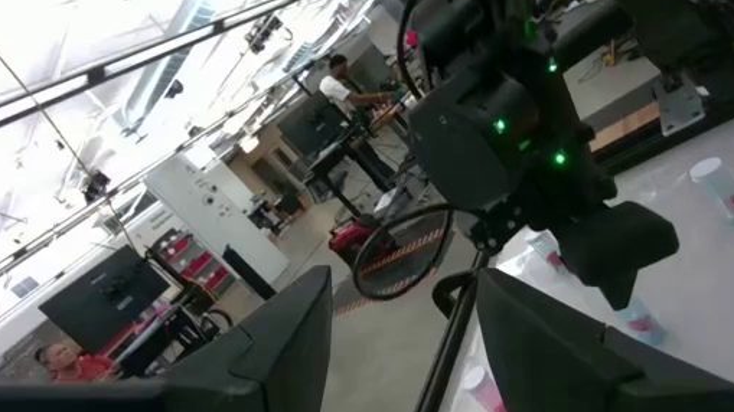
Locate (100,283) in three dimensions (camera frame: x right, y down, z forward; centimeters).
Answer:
(-175.1, 50.7, 303.6)

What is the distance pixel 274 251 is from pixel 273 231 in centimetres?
21.6

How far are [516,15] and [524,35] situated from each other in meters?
0.01

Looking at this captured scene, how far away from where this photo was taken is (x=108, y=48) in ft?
13.19

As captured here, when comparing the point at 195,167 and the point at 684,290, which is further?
the point at 195,167

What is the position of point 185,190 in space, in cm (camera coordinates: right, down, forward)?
(-172.3, -14.3, 441.0)

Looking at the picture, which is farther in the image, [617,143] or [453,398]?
[617,143]

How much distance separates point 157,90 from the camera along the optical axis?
183.86 inches

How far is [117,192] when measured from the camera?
455.9 centimetres

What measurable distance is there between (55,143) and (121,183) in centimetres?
66.5

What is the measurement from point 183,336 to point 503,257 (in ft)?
10.51

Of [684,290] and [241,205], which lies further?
[241,205]

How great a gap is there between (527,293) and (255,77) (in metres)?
5.23

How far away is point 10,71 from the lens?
340.2cm

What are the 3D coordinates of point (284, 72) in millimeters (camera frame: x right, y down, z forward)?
(-888, -1439, 5031)

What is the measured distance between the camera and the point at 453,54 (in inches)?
12.68

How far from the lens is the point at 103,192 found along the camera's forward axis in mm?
4536

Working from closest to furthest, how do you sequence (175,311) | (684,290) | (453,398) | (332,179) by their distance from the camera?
(684,290)
(453,398)
(175,311)
(332,179)

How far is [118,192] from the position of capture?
458.3 centimetres

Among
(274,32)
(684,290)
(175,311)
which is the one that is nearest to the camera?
(684,290)

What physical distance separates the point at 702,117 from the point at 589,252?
415 mm

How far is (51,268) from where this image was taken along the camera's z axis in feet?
14.32

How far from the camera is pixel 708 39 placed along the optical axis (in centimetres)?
50.8
